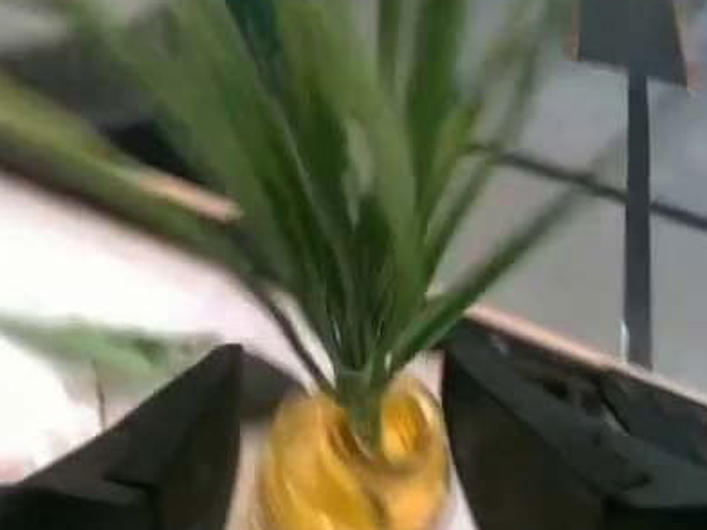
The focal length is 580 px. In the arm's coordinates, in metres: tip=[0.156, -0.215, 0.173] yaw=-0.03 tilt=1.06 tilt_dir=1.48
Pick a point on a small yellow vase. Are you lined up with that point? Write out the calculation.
Small yellow vase: at (347, 476)
Spot straight below the gripper: (302, 501)
Error right in the image ≈ 0.011 m
Error up in the image ≈ 0.003 m
Image right, in the arm's axes = (cos(yaw), sin(yaw)) = (cos(-0.03), sin(-0.03)) = (1.000, -0.030)
Image up, in the arm's axes = (-sin(yaw), cos(yaw)) = (0.030, 1.000)
Move = error right * image right + error up * image up = 0.011 * (1.000, -0.030) + 0.003 * (0.030, 1.000) = (0.011, 0.003) m
Goal = tip + move = (0.156, -0.215) + (0.011, 0.003) = (0.167, -0.212) m
Distance to move = sqrt(0.011^2 + 0.003^2) = 0.011 m
Lined up (within 0.02 m)? 0.011 < 0.02, so yes
